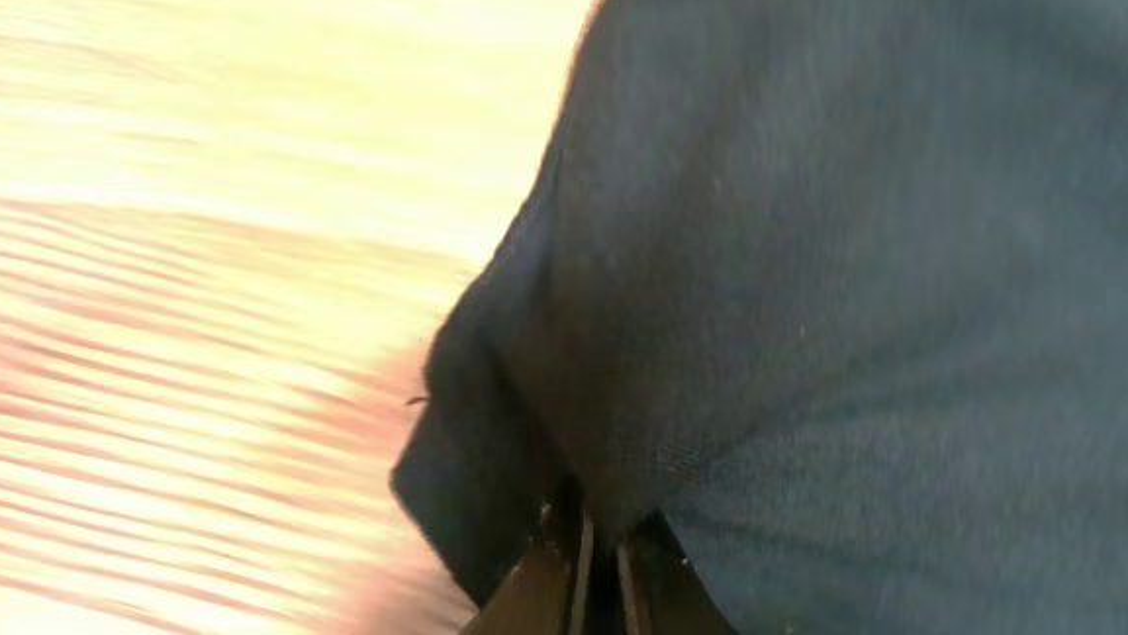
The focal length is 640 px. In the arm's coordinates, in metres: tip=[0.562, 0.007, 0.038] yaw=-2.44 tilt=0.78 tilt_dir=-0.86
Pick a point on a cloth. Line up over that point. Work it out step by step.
Cloth: at (843, 318)
Where the gripper would land: (604, 505)
Offset right in the picture ≈ 0.053 m
Offset up in the picture ≈ 0.040 m
Picture right, in the arm's axes = (cos(yaw), sin(yaw)) = (cos(-2.44), sin(-2.44)) = (-0.764, -0.645)
Picture up, in the arm's axes = (-sin(yaw), cos(yaw)) = (0.645, -0.764)
Move = offset right * picture right + offset up * picture up = 0.053 * (-0.764, -0.645) + 0.040 * (0.645, -0.764) = (-0.015, -0.065) m
New position = tip + move = (0.562, 0.007) + (-0.015, -0.065) = (0.547, -0.058) m
Length of the move = sqrt((-0.015)^2 + (-0.065)^2) = 0.067 m
Already lined up (within 0.02 m)? 0.067 >= 0.02, so no
